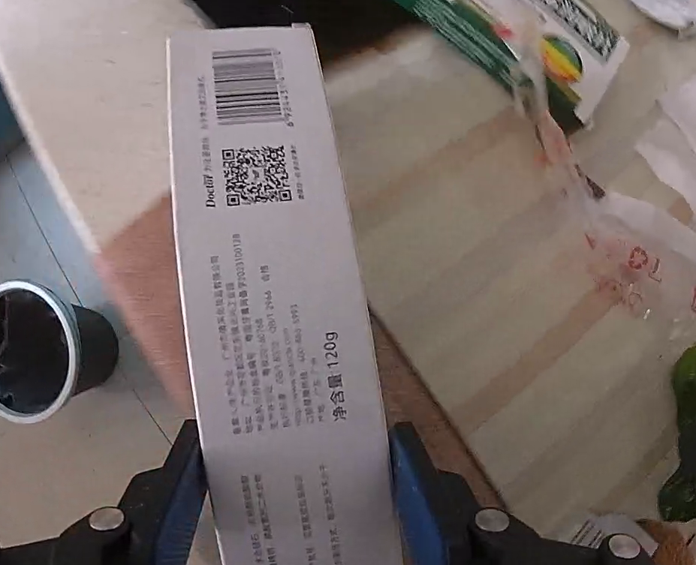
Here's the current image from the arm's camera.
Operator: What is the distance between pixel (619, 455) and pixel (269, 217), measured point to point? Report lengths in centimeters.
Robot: 23.9 centimeters.
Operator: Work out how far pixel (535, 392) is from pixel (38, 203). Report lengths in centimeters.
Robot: 116.7 centimeters.
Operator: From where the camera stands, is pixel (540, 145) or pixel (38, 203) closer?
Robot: Pixel (540, 145).
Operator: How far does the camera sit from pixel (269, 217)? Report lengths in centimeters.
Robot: 11.8 centimeters.
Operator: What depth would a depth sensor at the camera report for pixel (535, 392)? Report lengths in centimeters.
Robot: 21.7 centimeters.
